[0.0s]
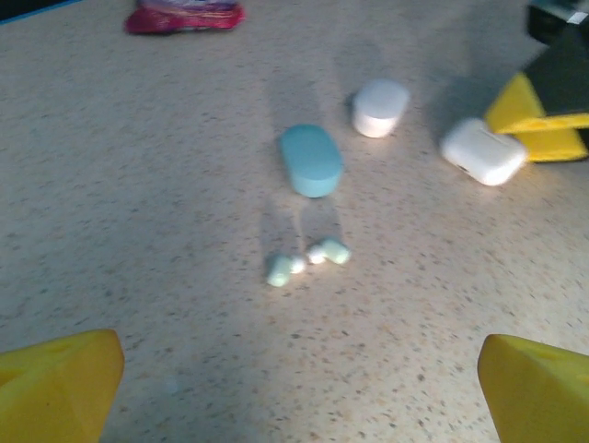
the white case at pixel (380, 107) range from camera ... 12 inches.
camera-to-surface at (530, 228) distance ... 10 inches.
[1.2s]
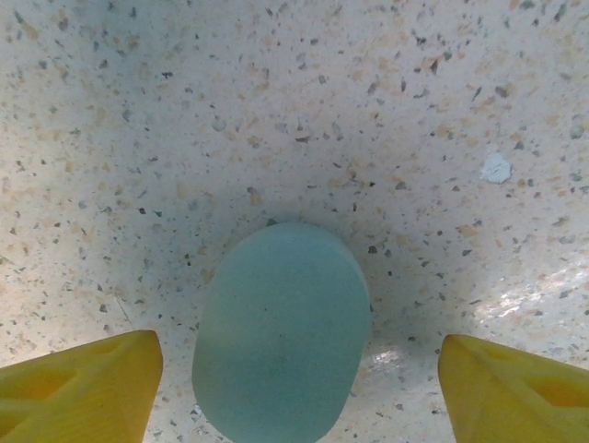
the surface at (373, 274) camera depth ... 4 inches.
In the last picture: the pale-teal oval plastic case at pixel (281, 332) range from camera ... 3 inches.
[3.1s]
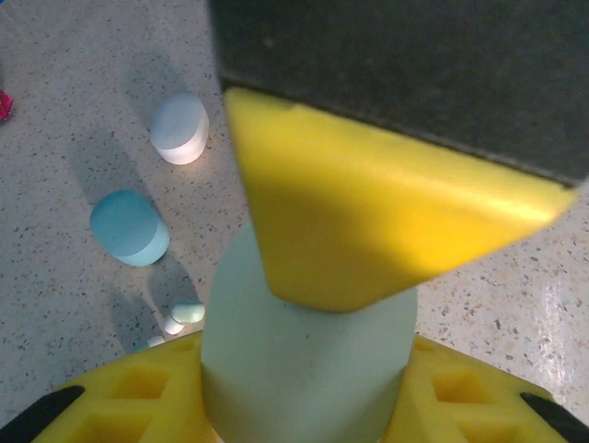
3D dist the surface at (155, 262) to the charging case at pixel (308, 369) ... 8 inches.
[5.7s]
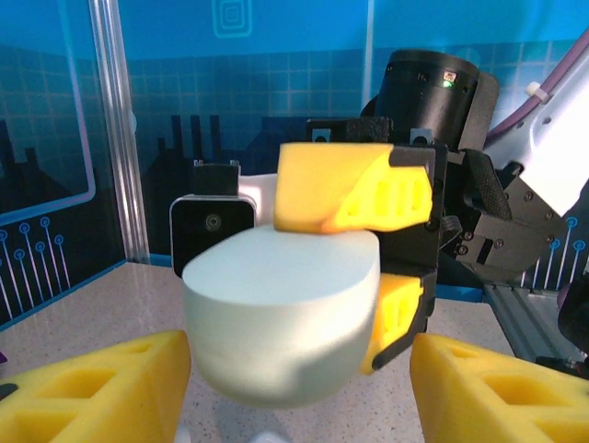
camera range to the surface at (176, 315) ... 22 inches.
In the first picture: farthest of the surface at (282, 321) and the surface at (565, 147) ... The surface at (565, 147).
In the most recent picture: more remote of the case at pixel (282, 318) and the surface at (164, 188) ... The surface at (164, 188).
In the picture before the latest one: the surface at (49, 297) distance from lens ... 10 inches.
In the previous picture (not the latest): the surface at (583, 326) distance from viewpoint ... 8 inches.
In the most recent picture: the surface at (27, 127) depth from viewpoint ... 23 inches.
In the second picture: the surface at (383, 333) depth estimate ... 4 inches.
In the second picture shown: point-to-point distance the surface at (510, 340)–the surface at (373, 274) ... 2 inches.
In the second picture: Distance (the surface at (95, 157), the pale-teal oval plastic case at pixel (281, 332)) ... 3 inches.
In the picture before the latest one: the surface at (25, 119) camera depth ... 14 inches.
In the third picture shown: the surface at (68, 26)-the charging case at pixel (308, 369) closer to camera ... The charging case at pixel (308, 369).
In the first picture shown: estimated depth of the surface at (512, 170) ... 11 inches.
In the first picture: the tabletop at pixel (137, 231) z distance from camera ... 10 inches.
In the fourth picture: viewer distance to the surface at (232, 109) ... 27 inches.
